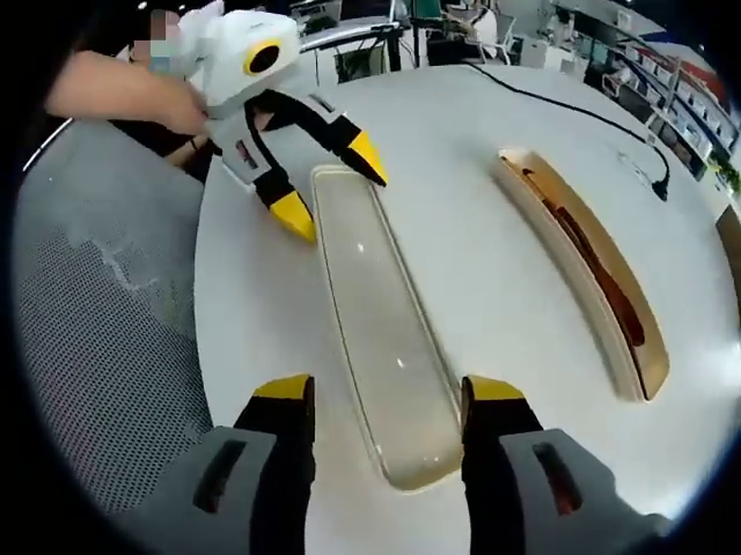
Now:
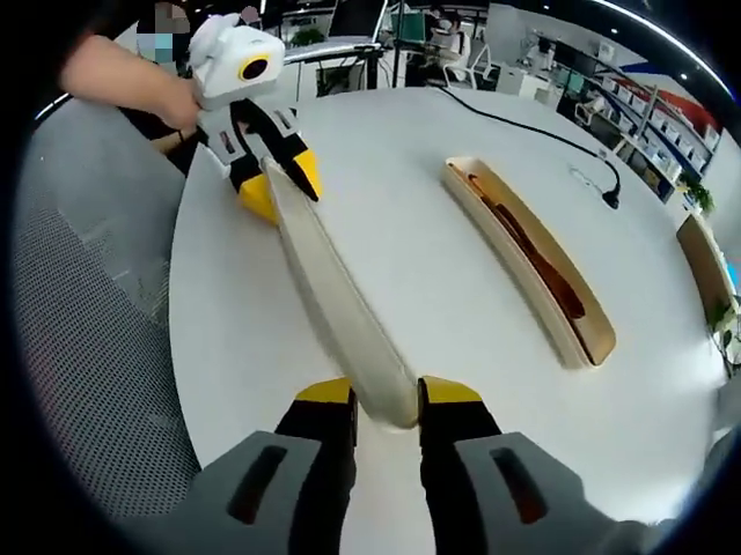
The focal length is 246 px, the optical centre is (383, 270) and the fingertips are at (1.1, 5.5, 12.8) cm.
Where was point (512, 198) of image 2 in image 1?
[575, 200]
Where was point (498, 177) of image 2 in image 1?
[558, 175]
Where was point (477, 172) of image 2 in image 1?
[533, 167]
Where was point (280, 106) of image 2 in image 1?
[311, 90]
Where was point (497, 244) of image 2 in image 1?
[558, 253]
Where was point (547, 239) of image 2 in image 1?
[611, 251]
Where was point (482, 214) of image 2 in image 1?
[540, 217]
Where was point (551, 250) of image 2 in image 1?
[615, 263]
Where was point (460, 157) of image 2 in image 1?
[512, 149]
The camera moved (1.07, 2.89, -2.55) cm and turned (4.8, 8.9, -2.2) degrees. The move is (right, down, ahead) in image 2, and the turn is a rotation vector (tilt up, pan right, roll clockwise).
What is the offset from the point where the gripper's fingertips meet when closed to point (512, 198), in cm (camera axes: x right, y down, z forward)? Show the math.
In image 1: (575, 200)
Lens distortion: too large to triangulate
Depth ≈ 21.0 cm
Right of the camera ≈ 12.7 cm
Down from the camera ≈ -7.1 cm
From the fingertips = (right, down, depth) - fingertips = (12.7, -7.1, 21.0) - (1.1, 5.5, 12.8) = (11.6, -12.6, 8.2) cm
Between the fingers? no
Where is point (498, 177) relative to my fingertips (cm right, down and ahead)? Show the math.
In image 1: (558, 175)
Lens distortion: too large to triangulate
Depth ≈ 22.3 cm
Right of the camera ≈ 12.0 cm
Down from the camera ≈ -9.7 cm
From the fingertips = (right, down, depth) - fingertips = (12.0, -9.7, 22.3) - (1.1, 5.5, 12.8) = (10.9, -15.2, 9.5) cm
Between the fingers? no
